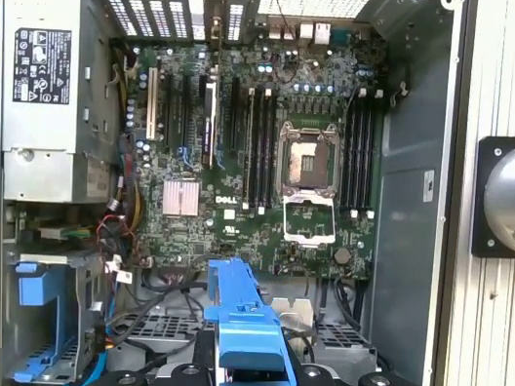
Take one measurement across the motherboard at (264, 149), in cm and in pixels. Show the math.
Physical span ≈ 31.1 cm
Opposite edges: (135, 143), (379, 156)
Span in pixels = √((379 - 135)² + (156 - 143)²) = 244 px
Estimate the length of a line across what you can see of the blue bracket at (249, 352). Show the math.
Physical span ≈ 2.0 cm
Opposite edges: (219, 357), (285, 347)
Span in pixels = √((285 - 219)² + (357 - 347)²) = 67 px
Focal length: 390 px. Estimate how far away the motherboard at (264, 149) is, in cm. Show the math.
Depth = focal length × physical span / span in pixels = 390 × 31.1 / 244 = 49.7 cm
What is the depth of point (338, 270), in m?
0.507
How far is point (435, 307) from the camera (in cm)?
35.1
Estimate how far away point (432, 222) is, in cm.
36.2
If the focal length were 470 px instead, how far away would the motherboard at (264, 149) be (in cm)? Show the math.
Depth = focal length × physical span / span in pixels = 470 × 31.1 / 244 = 59.9 cm
